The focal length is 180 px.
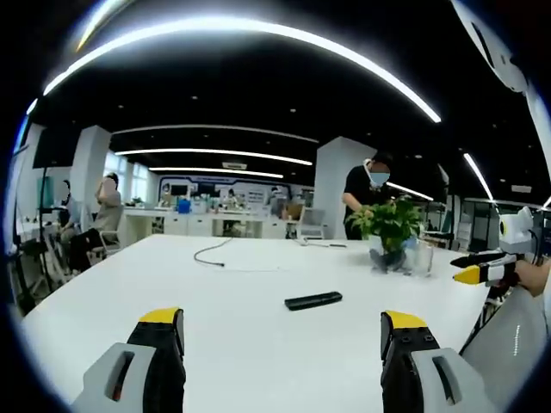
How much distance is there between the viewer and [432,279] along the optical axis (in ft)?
1.742

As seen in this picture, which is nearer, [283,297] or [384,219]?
[283,297]

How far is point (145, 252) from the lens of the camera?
608 mm

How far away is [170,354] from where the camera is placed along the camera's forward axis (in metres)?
0.053

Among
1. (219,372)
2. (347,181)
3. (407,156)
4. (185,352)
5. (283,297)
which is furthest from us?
(407,156)

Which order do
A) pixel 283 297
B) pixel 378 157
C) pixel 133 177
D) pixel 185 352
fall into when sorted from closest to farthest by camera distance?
pixel 185 352 → pixel 283 297 → pixel 378 157 → pixel 133 177

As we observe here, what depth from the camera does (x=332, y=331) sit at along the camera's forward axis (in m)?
0.298

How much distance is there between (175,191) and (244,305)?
527.8 centimetres

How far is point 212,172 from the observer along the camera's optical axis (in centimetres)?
497.4

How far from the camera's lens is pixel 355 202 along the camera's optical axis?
1450 millimetres

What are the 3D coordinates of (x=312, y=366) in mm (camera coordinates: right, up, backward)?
(40, -214, -206)

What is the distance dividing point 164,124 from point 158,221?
1.999m

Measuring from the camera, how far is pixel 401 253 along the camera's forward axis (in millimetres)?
667

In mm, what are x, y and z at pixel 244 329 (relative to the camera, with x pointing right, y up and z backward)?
(-75, -198, -292)

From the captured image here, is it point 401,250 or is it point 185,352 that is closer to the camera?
point 185,352

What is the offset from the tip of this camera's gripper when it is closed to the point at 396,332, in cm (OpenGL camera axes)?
(6.2, -0.8, 5.4)

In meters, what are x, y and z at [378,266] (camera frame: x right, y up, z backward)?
(0.382, -0.178, -0.664)

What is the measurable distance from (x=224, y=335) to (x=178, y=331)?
23.6cm

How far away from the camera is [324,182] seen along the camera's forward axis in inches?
143.52

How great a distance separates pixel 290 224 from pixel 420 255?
243.7 centimetres

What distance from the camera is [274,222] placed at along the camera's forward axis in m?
2.863

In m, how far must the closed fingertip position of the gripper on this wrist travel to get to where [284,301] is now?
0.303

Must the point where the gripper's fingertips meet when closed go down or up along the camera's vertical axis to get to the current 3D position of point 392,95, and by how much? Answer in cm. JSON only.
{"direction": "up", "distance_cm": 174.4}

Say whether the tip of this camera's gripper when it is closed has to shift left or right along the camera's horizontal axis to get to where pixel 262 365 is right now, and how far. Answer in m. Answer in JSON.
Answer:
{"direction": "left", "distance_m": 0.032}

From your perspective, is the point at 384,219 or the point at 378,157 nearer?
the point at 384,219

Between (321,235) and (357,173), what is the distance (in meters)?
1.550

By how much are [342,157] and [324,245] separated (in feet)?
8.443
